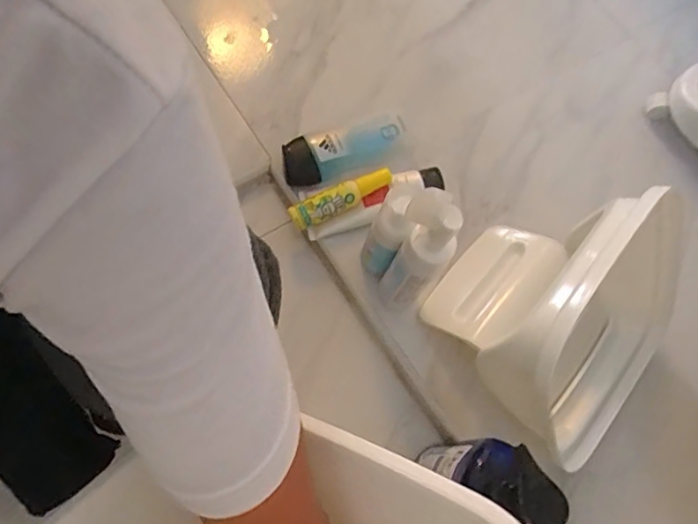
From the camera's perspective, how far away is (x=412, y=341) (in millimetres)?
602

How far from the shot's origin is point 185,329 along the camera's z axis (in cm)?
17.1

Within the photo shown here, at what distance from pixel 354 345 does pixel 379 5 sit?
51.3cm

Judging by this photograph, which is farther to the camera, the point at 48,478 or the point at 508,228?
the point at 508,228

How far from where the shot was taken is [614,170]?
0.680 metres

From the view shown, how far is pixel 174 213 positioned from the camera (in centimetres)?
15.3

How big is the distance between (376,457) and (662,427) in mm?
491

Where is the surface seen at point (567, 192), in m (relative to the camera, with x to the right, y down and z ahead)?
(0.293, -0.093, 0.720)

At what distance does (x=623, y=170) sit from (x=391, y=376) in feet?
1.280

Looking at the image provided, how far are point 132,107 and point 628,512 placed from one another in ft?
2.219

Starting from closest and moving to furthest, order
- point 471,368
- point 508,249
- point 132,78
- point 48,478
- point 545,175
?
point 132,78 → point 48,478 → point 471,368 → point 508,249 → point 545,175

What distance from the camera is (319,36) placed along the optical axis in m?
0.727

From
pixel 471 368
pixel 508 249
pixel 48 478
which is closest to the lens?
pixel 48 478

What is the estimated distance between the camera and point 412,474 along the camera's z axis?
275 millimetres

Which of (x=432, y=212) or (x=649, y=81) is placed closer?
(x=432, y=212)

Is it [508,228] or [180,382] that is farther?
[508,228]

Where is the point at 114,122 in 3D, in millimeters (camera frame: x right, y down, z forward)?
(-61, -37, 130)

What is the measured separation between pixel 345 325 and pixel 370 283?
63 millimetres

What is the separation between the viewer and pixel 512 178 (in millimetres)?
758

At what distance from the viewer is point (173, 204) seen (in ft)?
0.495

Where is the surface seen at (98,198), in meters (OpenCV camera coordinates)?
(-0.069, -0.017, 0.136)

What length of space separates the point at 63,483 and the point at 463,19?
2.476 ft

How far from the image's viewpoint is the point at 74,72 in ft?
0.394
